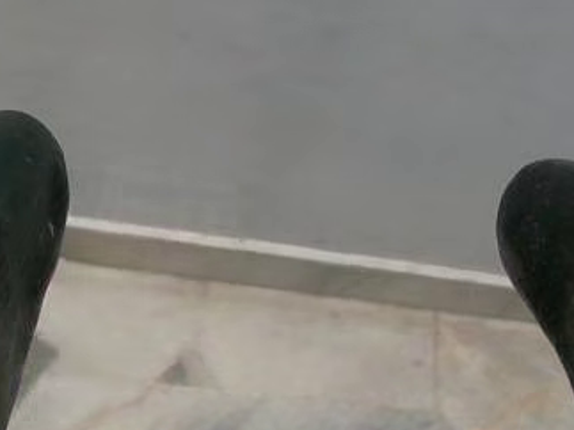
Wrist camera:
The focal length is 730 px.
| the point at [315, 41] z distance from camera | 0.835 m |
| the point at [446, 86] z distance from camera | 0.879 m |
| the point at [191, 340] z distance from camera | 1.031 m |
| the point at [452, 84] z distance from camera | 0.877 m |
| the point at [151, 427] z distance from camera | 0.937 m |
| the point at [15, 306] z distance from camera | 0.079 m |
